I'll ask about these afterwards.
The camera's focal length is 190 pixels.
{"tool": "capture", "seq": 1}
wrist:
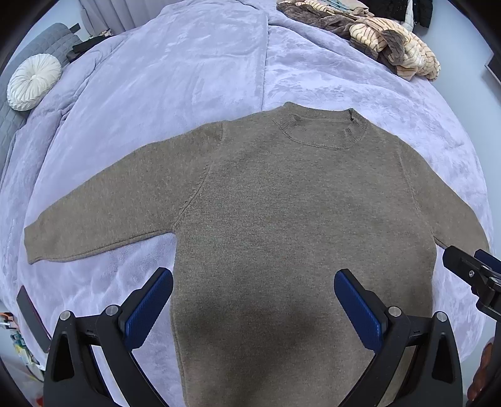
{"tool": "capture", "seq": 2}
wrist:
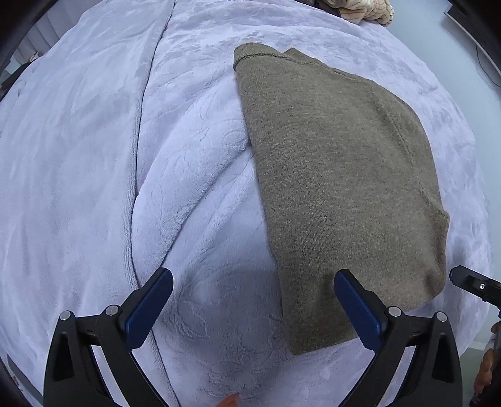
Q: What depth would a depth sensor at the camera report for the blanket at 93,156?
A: 6.3 inches
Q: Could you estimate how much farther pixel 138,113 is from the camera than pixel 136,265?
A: 1.3 inches
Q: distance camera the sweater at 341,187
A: 5.6 inches
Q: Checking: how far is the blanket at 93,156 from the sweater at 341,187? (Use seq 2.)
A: 10.2 inches
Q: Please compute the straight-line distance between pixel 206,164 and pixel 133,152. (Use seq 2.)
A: 3.5 inches
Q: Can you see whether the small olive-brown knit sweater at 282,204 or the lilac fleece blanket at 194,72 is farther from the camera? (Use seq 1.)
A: the lilac fleece blanket
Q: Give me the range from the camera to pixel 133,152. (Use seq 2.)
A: 6.4 inches
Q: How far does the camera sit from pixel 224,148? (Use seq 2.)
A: 5.8 inches
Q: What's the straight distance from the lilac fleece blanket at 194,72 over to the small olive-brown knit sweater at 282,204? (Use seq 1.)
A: 13.1 inches
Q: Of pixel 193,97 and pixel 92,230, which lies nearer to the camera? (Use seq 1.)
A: pixel 92,230
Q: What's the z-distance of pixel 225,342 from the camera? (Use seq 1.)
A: 7.4 inches
